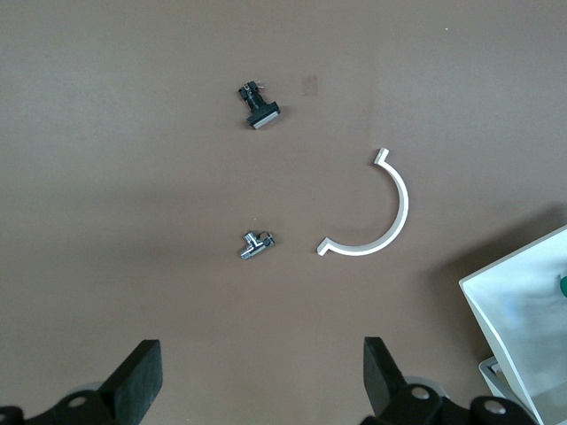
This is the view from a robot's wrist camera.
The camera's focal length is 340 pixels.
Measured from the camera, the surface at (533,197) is 55.0 centimeters away.
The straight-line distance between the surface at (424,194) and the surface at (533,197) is 17.8 centimeters.
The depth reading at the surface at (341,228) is 56.1 centimeters.
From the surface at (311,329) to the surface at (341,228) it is 18.8 centimeters.
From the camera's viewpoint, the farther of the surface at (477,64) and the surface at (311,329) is the surface at (311,329).
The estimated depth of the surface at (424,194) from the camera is 54.9 centimeters.
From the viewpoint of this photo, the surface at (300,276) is 57.9 centimeters away.
